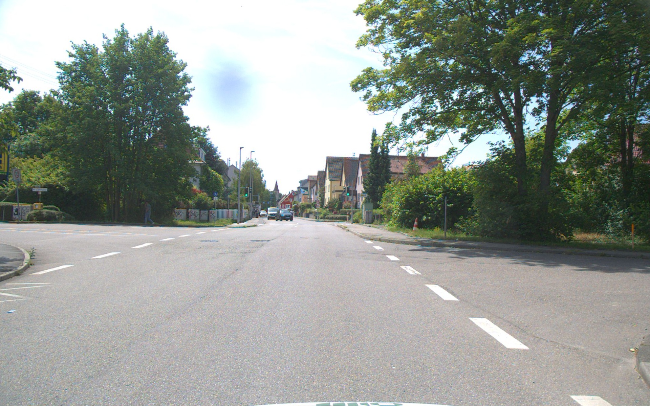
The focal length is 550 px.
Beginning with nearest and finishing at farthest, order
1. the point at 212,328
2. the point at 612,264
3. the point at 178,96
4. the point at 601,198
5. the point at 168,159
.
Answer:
the point at 212,328 → the point at 612,264 → the point at 601,198 → the point at 168,159 → the point at 178,96

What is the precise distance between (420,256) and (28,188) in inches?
1575

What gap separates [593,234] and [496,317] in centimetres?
1795

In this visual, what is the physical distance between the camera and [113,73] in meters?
40.5

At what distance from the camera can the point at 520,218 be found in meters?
20.6

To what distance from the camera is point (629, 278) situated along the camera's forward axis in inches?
449

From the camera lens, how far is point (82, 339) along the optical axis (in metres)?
6.03

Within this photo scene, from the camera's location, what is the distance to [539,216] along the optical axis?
2060cm

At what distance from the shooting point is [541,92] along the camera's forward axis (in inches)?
690

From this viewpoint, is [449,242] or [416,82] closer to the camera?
[449,242]

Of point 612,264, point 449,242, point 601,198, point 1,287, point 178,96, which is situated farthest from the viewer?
point 178,96

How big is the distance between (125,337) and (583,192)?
23131mm

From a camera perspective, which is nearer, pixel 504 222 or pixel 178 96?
pixel 504 222

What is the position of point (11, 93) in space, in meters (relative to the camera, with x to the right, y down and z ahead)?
(-8.19, -2.61, 14.06)

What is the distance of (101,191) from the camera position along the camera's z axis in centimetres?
4745

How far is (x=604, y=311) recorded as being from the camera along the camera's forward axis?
8113 mm

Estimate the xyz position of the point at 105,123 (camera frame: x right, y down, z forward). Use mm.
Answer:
(-15956, -5126, 38802)

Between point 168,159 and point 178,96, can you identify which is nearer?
point 168,159

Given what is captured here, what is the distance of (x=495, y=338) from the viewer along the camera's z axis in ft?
20.7

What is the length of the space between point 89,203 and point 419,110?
1341 inches

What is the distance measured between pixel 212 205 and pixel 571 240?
4426 centimetres

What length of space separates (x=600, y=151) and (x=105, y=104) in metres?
35.3

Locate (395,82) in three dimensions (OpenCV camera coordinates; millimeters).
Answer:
(2622, -4508, 21978)
